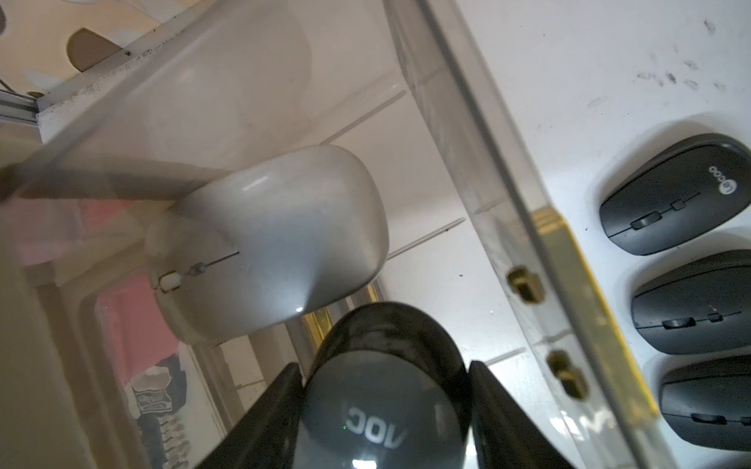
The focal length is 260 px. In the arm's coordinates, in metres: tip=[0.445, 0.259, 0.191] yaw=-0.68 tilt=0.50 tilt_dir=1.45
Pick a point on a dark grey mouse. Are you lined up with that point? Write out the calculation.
Dark grey mouse: pixel (386, 426)
Where the gripper would land: (380, 380)
Error right in the image ≈ 0.007 m
Error up in the image ≈ -0.002 m
Image right, in the arm's axes = (cos(yaw), sin(yaw)) = (cos(-0.68), sin(-0.68)) = (0.778, -0.629)
Image up, in the arm's axes = (-sin(yaw), cos(yaw)) = (0.629, 0.778)
Move = error right × image right + error up × image up = 0.007 × (0.778, -0.629) + (-0.002) × (0.629, 0.778) = (0.004, -0.006) m
Target = tip + move = (0.445, 0.259) + (0.004, -0.006) = (0.449, 0.253) m
Distance to move = √(0.004² + (-0.006)²) = 0.007 m
Lined up (within 0.02 m)? 0.007 < 0.02, so yes
